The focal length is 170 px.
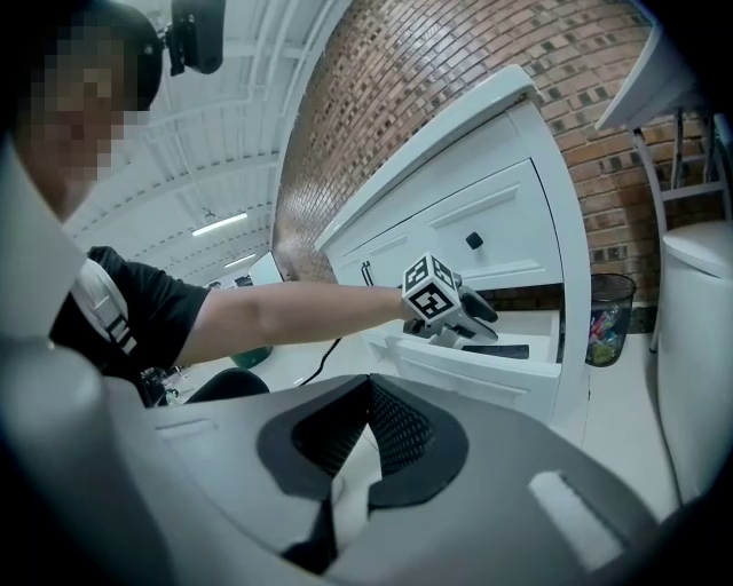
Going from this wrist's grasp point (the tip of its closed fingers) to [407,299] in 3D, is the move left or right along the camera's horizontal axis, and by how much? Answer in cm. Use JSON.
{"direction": "right", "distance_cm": 7.0}

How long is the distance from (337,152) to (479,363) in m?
1.604

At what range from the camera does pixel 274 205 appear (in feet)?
10.760

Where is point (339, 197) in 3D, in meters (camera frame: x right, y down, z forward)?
(-0.245, -0.815, 1.402)

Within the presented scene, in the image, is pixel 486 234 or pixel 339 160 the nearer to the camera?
pixel 486 234

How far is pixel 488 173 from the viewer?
24.2 cm

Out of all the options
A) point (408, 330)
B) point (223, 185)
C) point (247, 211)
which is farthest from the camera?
point (247, 211)

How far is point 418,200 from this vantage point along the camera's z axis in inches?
15.22

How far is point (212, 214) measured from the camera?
2.760 metres

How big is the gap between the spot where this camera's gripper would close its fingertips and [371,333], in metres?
0.802

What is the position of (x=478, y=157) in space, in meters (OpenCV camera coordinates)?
(0.205, -0.246, 0.241)

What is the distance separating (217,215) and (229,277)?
2.153 m

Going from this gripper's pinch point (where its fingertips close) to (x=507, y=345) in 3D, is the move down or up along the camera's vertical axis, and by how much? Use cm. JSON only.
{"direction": "down", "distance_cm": 7.5}

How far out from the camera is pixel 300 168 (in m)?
1.767

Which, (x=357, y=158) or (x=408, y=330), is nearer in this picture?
(x=408, y=330)

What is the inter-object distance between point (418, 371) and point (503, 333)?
26.5 centimetres

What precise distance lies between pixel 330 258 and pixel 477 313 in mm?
774

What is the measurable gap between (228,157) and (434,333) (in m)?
3.409

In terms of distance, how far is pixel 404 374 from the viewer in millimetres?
342

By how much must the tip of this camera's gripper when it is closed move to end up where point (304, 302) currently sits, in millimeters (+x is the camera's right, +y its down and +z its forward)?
(-93, -33, 156)

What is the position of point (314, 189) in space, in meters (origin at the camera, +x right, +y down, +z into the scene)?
(-0.579, -1.102, 1.691)

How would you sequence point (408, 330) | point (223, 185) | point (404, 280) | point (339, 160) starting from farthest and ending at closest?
point (223, 185)
point (339, 160)
point (408, 330)
point (404, 280)

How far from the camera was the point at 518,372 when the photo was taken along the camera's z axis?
0.142 meters

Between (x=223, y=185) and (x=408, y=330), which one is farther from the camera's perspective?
(x=223, y=185)

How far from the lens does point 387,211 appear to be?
476 mm

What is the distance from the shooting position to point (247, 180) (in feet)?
7.822

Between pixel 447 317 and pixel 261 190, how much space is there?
3.940 m
